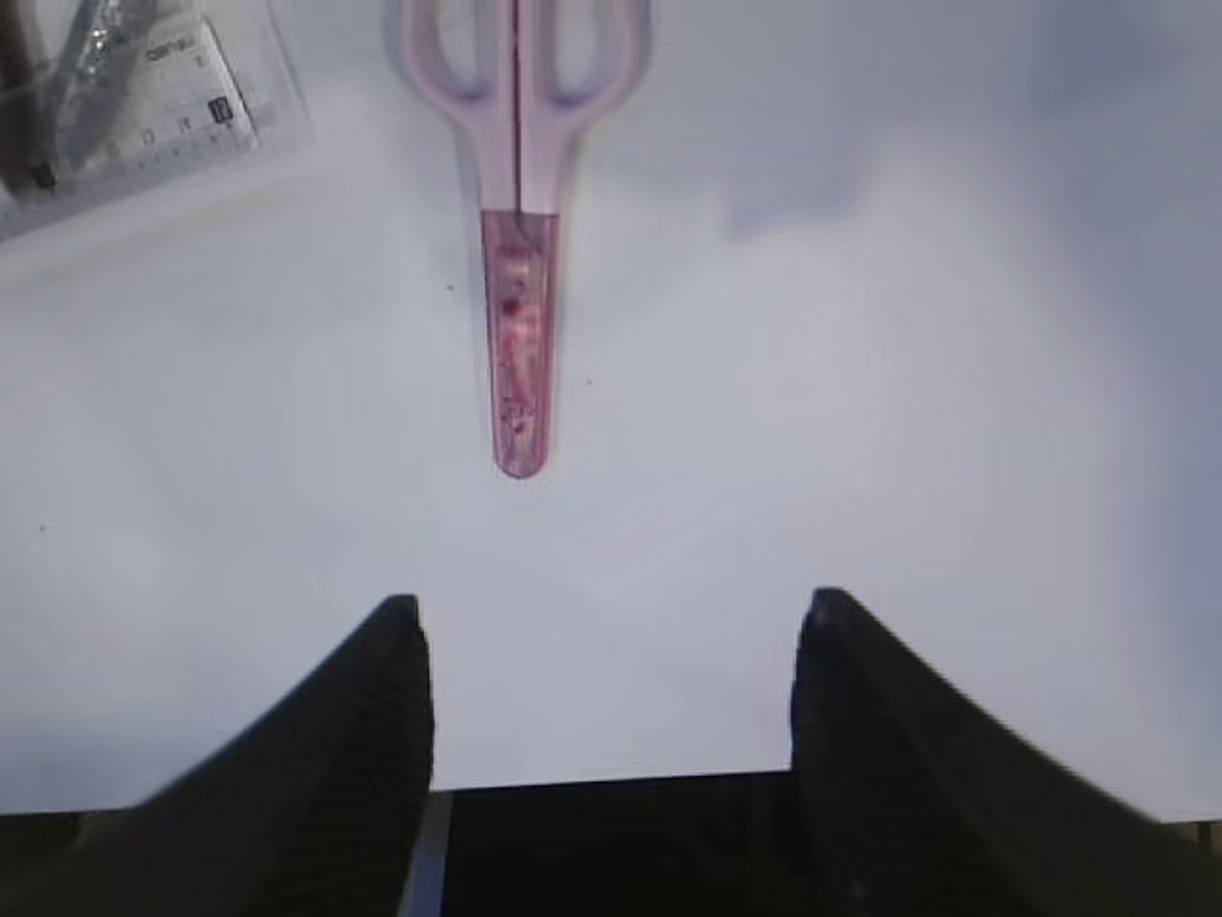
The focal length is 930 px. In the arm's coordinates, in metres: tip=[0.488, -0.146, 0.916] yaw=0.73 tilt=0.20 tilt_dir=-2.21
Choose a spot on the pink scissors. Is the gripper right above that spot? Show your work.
Pink scissors: pixel (514, 232)
Going straight down, the gripper lands at: (694, 310)
Error right in the picture ≈ -0.043 m
Error up in the picture ≈ 0.018 m
Picture right, in the arm's axes = (cos(yaw), sin(yaw)) = (cos(0.73), sin(0.73)) = (0.745, 0.667)
Picture up, in the arm's axes = (-sin(yaw), cos(yaw)) = (-0.667, 0.745)
Move = error right × picture right + error up × picture up = -0.043 × (0.745, 0.667) + 0.018 × (-0.667, 0.745) = (-0.044, -0.015) m
Goal = tip + move = (0.488, -0.146) + (-0.044, -0.015) = (0.444, -0.161) m
Distance to move = √((-0.044)² + (-0.015)²) = 0.046 m
Lined up (within 0.02 m)? 0.046 ≥ 0.02, so no
